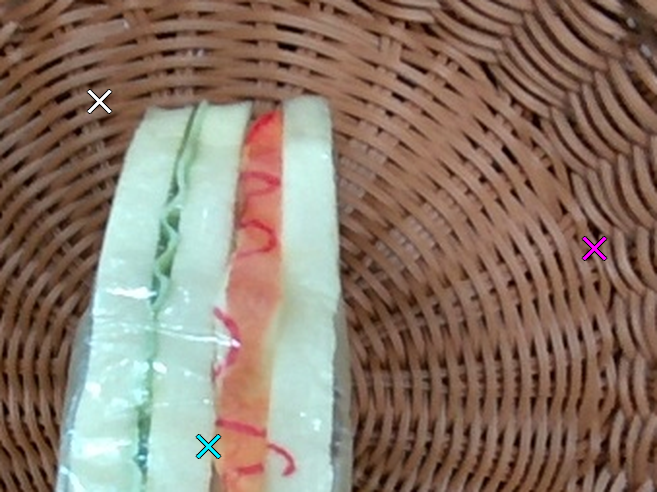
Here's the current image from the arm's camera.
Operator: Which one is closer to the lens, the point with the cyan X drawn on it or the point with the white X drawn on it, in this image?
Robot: point with the cyan X drawn on it
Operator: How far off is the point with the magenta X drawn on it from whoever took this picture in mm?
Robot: 210
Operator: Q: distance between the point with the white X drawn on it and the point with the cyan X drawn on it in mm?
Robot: 112
